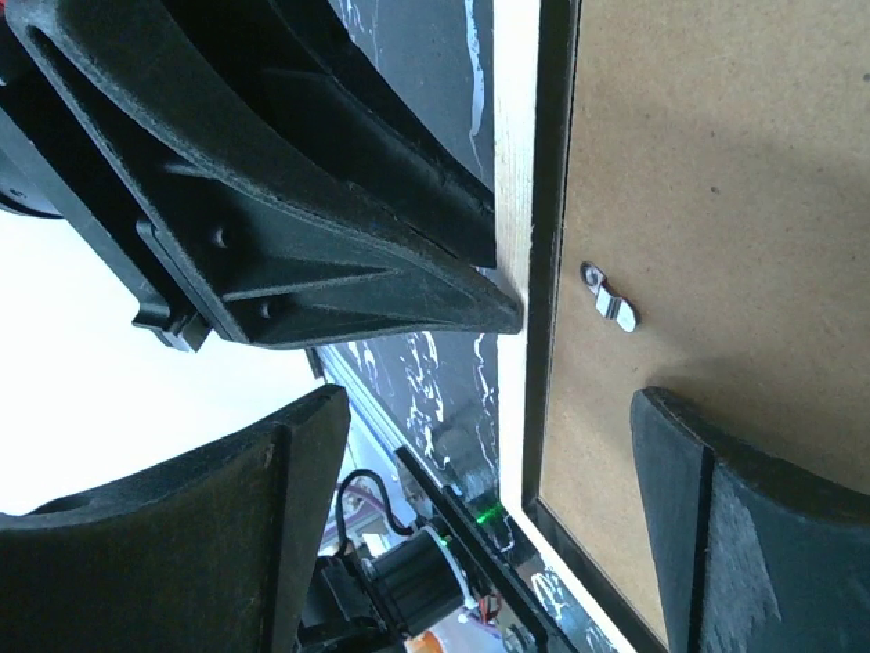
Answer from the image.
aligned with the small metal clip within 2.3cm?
no
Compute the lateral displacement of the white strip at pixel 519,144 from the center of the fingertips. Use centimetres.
The lateral shift required before the jaws line up with the white strip at pixel 519,144 is 0.9cm right.
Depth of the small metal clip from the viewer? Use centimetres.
The small metal clip has a depth from the camera of 14.6cm.
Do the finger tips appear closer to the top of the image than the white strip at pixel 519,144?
No.
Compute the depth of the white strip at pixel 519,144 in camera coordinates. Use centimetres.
The distance between the lens and the white strip at pixel 519,144 is 13.9cm.
